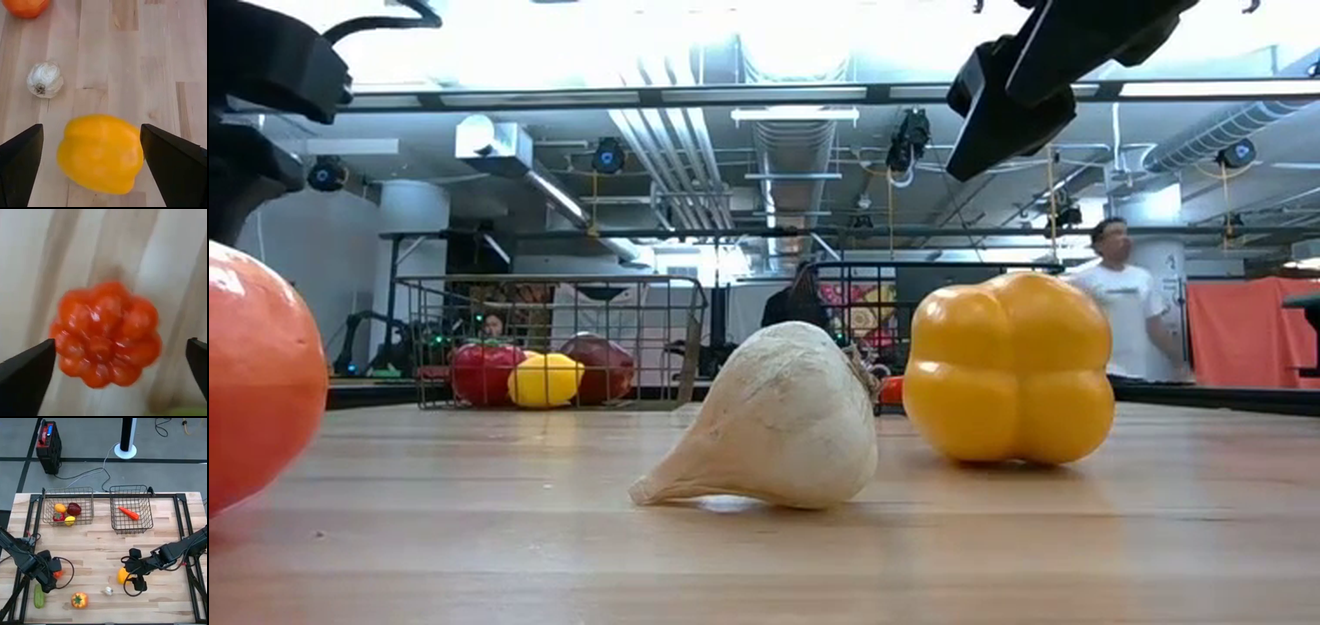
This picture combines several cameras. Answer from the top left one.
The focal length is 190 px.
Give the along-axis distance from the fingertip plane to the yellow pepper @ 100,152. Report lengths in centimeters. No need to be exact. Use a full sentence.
For the fingertips to be even with the yellow pepper @ 100,152, the arm must advance 4 centimeters.

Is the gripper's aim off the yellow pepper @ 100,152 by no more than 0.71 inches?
no

